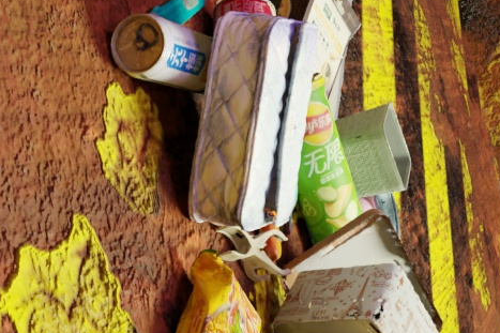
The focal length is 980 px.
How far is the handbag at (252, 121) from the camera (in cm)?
88.0
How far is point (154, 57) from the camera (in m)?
0.818
